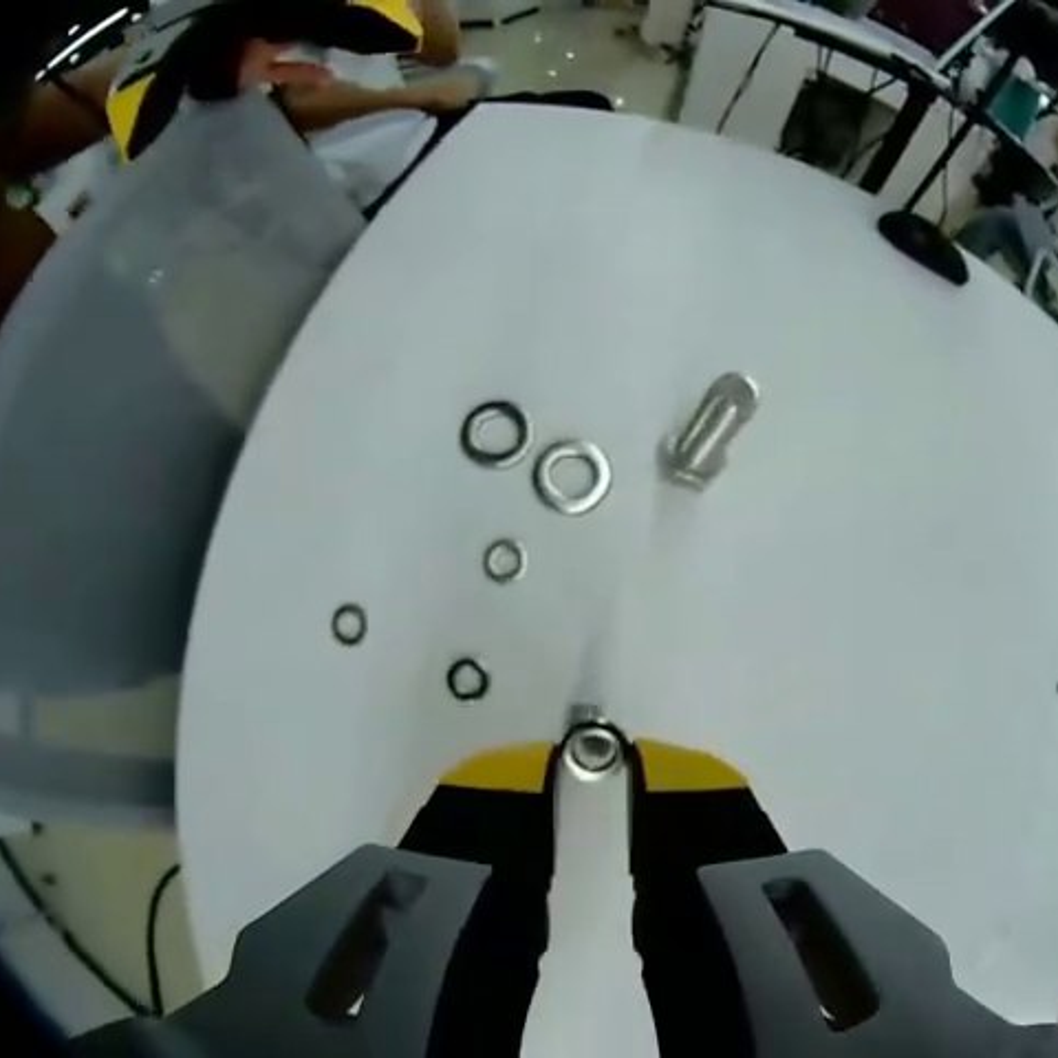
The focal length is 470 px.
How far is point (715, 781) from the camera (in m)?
0.084
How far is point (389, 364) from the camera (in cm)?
22.7
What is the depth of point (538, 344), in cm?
23.3
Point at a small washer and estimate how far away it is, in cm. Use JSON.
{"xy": [569, 450], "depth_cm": 21.7}
